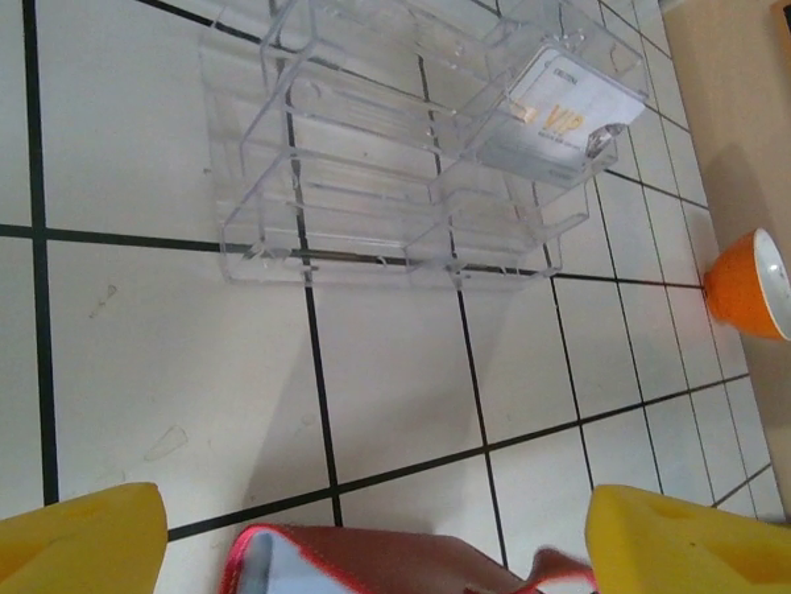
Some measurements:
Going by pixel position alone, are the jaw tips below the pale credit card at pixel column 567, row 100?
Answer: yes
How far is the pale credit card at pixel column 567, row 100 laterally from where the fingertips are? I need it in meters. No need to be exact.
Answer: 0.09 meters right
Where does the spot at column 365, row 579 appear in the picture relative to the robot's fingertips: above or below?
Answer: below
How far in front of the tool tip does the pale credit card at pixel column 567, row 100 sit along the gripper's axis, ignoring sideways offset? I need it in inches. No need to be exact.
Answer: around 7 inches
